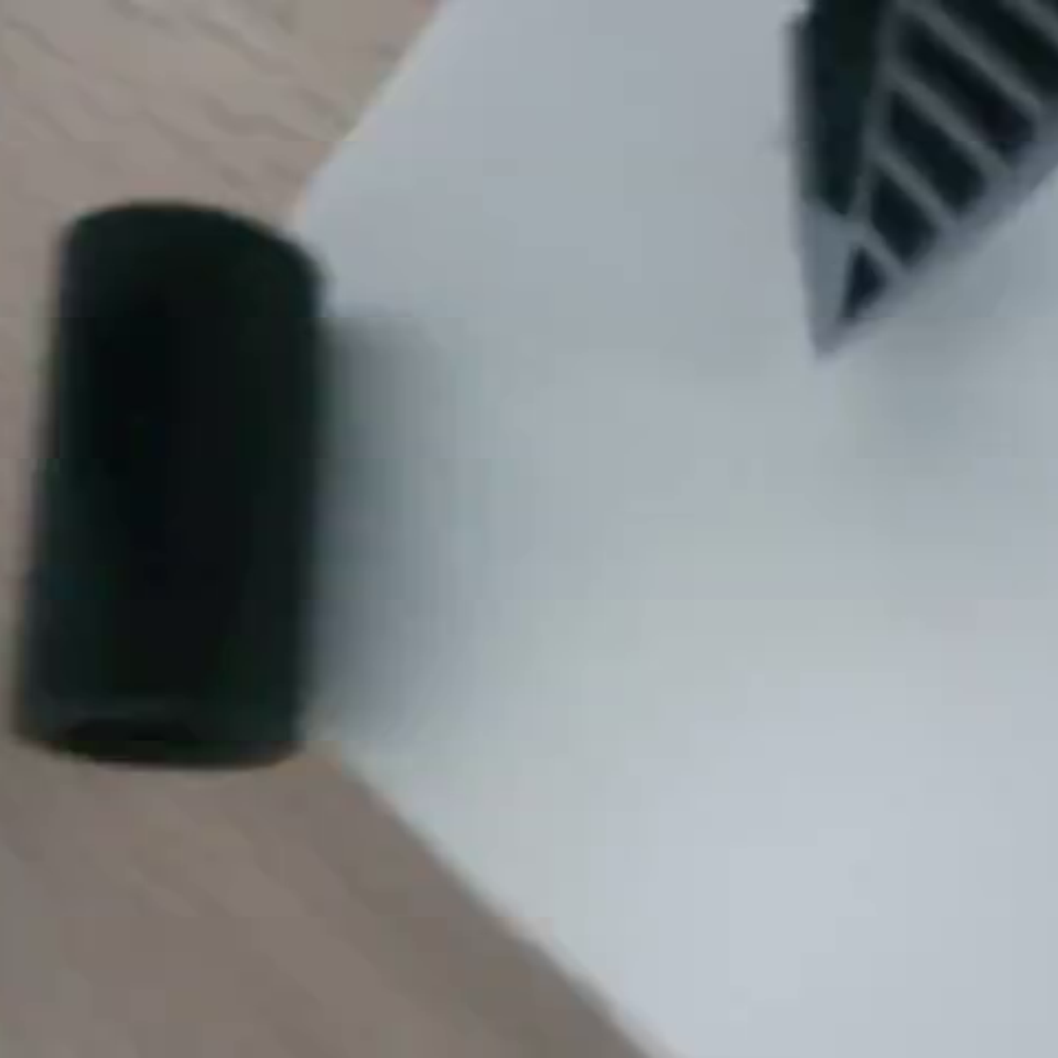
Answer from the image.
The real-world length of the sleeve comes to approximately 0.062 m.
